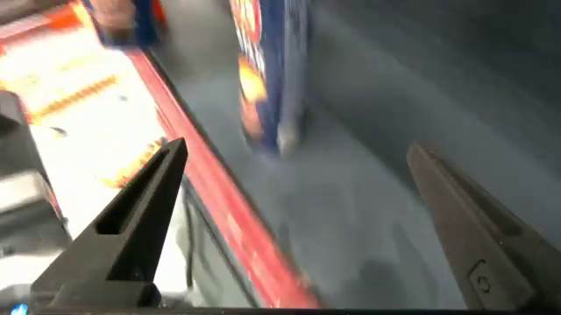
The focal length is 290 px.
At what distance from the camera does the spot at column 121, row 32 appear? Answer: 11.8 inches
